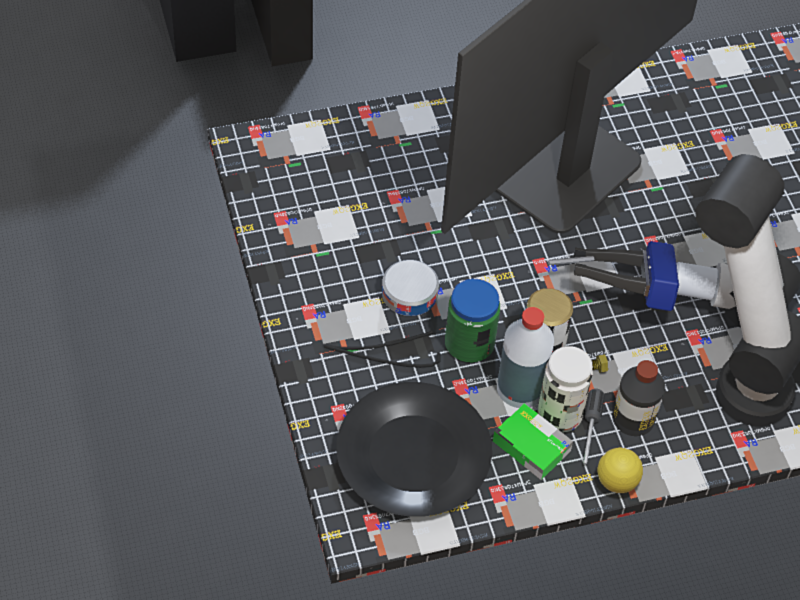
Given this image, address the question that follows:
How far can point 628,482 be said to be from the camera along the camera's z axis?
2.411m

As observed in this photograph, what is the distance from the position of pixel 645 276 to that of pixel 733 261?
23.8 cm

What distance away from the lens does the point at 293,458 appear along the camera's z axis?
3.355m

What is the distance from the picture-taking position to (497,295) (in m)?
2.497

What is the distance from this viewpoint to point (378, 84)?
12.886 ft

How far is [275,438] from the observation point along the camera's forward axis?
11.086 ft

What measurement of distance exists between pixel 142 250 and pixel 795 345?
5.341 feet

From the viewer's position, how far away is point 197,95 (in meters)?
3.886

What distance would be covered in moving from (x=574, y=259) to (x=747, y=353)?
305 millimetres

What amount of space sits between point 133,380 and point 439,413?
1.103m

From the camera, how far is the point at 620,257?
8.556 ft

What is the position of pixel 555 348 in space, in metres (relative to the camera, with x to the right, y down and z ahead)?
(0.226, 0.070, 2.523)

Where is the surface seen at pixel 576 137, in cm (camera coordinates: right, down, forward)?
(27.0, -24.9, 266.5)

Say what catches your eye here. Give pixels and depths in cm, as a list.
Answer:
- plate [414,449]: 247.6 cm
- monitor [544,97]: 253.9 cm

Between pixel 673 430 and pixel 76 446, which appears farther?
pixel 76 446

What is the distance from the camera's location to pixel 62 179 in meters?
3.731

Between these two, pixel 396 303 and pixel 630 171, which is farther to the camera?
pixel 630 171
